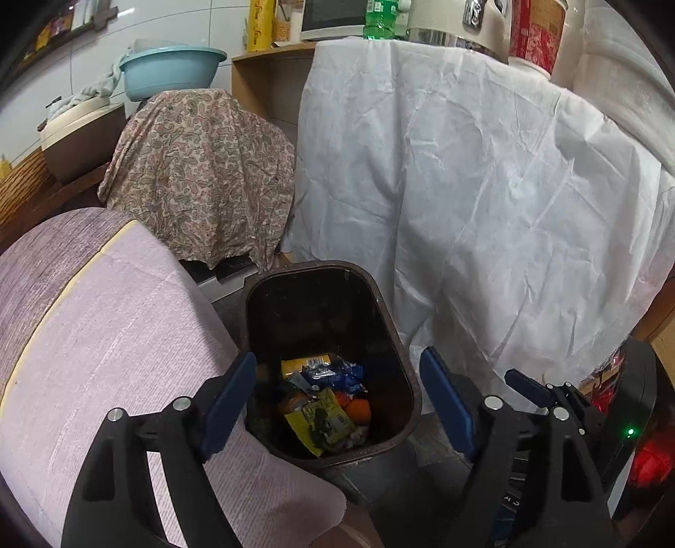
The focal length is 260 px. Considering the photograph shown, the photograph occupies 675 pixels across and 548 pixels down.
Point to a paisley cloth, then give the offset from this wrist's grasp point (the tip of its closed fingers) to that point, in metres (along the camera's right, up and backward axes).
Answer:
(203, 169), offset (-0.354, 0.331, -0.433)

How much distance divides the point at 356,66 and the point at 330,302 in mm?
442

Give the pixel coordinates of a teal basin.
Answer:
(173, 72)

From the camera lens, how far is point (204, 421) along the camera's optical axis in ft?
0.204

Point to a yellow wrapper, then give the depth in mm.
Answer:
(339, 423), 425 mm

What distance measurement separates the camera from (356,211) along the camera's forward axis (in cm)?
48.3

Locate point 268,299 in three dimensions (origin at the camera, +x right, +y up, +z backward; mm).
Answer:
(-116, -28, -418)

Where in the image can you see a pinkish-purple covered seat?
[106,337]

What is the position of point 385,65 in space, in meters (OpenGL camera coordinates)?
(0.078, 0.360, -0.310)

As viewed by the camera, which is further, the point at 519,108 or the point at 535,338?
the point at 535,338

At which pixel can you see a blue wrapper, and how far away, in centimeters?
(338, 373), 48.4 centimeters

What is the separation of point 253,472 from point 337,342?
471 millimetres

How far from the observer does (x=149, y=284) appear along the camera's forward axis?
165mm

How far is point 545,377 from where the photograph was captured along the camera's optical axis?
250 millimetres

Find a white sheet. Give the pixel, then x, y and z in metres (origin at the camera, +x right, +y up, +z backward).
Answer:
(463, 190), at (0.159, 0.117, -0.287)

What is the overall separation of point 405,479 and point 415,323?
55.4cm

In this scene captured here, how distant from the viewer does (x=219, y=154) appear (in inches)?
22.76

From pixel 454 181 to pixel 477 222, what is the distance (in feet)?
0.204

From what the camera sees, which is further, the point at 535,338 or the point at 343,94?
the point at 343,94

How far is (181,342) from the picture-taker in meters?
0.140

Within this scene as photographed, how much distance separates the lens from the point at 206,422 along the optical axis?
0.204 ft

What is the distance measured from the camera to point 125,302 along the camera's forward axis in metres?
0.150

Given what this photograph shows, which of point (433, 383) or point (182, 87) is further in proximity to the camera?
point (182, 87)
